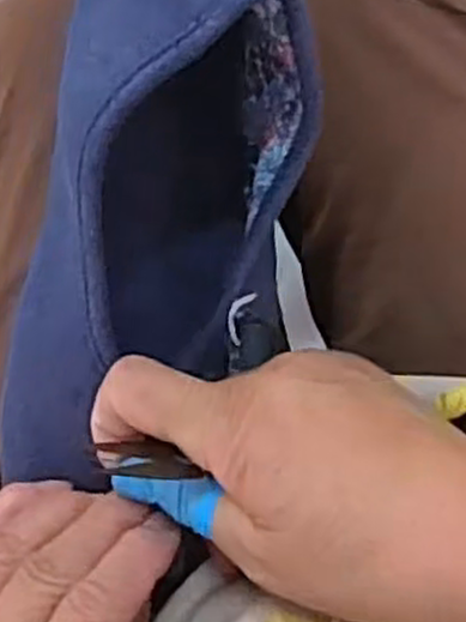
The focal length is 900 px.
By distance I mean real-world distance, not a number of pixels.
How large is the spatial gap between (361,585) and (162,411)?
0.07 metres

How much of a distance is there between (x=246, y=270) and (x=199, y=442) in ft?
0.25

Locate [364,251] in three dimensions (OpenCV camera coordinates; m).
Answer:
(0.053, -0.025, 0.372)

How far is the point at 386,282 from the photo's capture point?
36.8cm

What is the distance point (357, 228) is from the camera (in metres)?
0.37

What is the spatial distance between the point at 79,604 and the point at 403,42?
23.6 cm

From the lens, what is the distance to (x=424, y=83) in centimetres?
35.3

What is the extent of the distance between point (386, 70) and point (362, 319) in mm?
103

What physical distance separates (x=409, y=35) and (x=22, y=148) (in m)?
0.16

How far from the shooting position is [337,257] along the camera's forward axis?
1.281 feet

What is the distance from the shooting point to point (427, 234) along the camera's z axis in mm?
358

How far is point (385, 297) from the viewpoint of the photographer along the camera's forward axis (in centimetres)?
37.2

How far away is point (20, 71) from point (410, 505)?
0.23 m

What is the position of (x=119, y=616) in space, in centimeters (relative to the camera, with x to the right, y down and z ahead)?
(-3.5, 9.1, 28.5)

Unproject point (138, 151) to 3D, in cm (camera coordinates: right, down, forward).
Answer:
(-3.6, -6.0, 33.5)

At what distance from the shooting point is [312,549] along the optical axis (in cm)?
26.8

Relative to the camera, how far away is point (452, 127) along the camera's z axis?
13.86 inches

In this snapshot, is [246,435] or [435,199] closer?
[246,435]

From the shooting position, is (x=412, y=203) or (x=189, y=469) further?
(x=412, y=203)

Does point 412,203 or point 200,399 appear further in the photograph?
point 412,203

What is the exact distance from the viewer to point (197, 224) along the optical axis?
343 mm
